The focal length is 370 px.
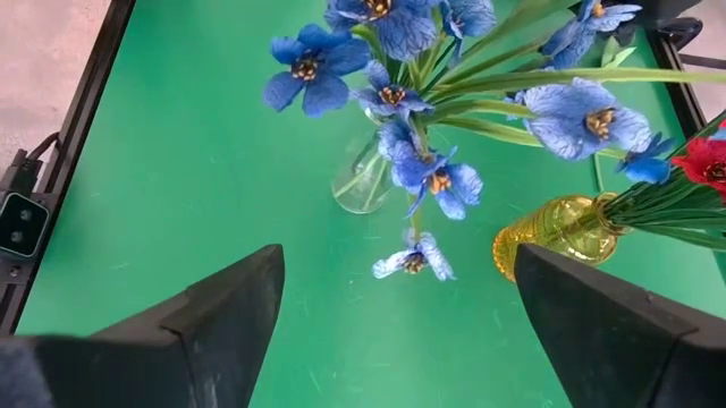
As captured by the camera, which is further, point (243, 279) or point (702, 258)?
point (702, 258)

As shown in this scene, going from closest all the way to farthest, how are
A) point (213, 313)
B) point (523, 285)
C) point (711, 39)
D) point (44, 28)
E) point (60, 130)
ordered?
point (213, 313)
point (523, 285)
point (60, 130)
point (44, 28)
point (711, 39)

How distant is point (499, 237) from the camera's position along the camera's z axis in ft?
1.239

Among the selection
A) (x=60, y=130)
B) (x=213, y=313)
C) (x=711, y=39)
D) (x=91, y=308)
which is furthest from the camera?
(x=711, y=39)

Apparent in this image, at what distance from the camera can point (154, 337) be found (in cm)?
5.7

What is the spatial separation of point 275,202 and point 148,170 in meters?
0.124

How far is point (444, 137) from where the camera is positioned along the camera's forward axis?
41.7 centimetres

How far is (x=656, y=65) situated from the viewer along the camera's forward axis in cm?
53.3

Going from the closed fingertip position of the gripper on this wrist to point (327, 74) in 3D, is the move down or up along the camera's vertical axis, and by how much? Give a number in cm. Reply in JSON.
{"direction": "up", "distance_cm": 5.8}

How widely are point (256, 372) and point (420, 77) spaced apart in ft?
0.414

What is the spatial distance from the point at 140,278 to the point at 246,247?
0.091 metres

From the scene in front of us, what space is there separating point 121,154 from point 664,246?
0.584 meters

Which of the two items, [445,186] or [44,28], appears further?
[44,28]

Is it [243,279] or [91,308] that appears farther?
[91,308]

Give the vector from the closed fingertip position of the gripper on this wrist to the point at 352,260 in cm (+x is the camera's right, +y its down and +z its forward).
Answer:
(-1.9, 3.7, 23.5)

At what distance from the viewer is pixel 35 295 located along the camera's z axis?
0.290 meters

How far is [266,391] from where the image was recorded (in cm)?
29.1

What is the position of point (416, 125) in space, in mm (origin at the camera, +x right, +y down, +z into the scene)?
(21, -28, 136)

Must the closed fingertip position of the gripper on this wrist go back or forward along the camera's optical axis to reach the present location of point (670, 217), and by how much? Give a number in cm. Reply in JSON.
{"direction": "forward", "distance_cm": 11.0}

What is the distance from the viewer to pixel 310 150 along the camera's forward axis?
0.384 meters

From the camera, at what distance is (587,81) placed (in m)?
0.125

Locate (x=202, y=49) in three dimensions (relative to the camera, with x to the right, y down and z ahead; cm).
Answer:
(-18.0, -17.2, 41.1)

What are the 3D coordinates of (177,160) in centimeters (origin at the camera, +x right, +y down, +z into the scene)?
(-18.0, -4.0, 35.6)

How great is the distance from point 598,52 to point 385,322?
1.540 ft

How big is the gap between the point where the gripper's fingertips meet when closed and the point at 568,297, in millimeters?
45

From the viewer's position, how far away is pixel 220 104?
0.388 metres

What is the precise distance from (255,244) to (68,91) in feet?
4.359
